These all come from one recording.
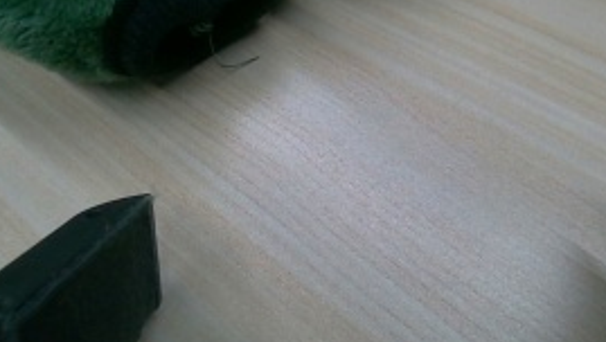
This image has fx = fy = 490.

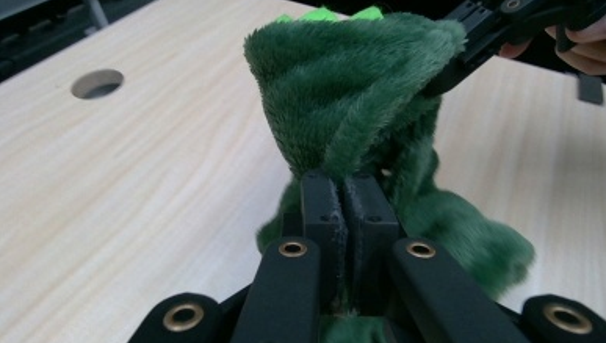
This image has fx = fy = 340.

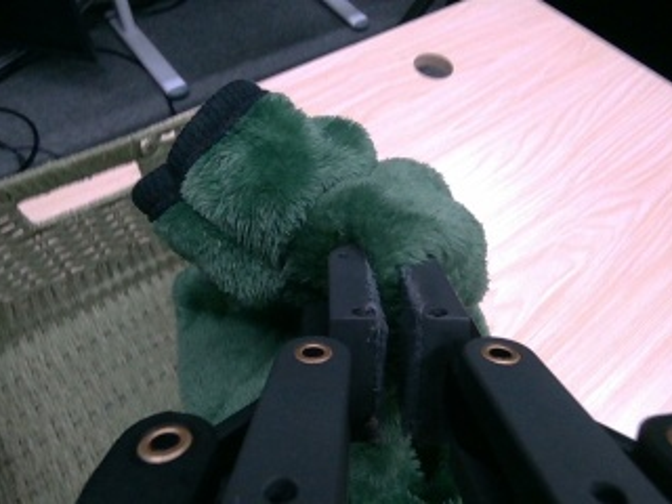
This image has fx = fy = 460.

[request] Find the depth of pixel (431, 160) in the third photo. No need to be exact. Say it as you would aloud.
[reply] forty-eight centimetres
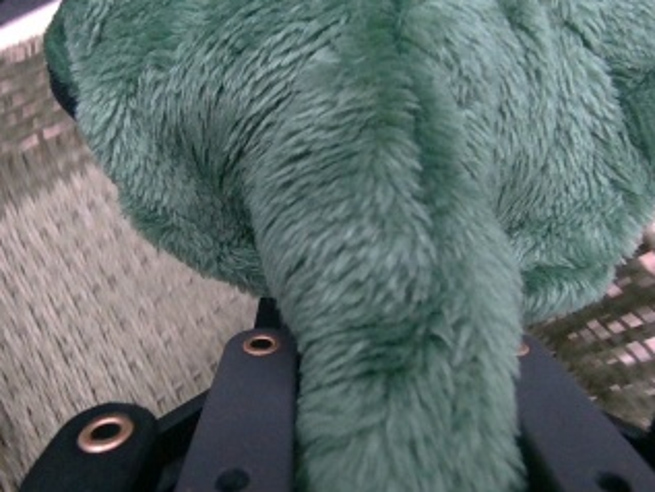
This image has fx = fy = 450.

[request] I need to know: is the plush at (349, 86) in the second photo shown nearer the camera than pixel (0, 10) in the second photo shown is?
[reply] yep
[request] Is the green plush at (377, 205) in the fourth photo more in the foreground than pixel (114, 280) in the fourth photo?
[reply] yep
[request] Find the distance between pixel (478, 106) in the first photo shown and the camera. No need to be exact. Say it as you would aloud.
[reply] twelve centimetres
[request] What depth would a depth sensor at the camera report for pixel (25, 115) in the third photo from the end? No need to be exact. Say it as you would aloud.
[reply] thirty-one centimetres
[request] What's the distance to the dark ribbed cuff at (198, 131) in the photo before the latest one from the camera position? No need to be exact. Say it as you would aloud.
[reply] fourteen centimetres
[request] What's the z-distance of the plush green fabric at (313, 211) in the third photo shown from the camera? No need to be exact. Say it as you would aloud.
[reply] thirteen centimetres
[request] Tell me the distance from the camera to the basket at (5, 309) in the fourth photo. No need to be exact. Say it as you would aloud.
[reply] twenty-five centimetres
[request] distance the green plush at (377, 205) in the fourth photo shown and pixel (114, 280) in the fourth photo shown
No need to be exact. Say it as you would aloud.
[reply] twenty-three centimetres
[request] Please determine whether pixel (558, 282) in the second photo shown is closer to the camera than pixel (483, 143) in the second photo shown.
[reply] yep
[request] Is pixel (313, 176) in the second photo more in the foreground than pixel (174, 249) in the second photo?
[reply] yep
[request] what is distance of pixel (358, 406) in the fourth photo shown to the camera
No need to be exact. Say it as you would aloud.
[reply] six centimetres
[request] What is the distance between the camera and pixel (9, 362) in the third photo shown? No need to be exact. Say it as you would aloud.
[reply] thirty-three centimetres
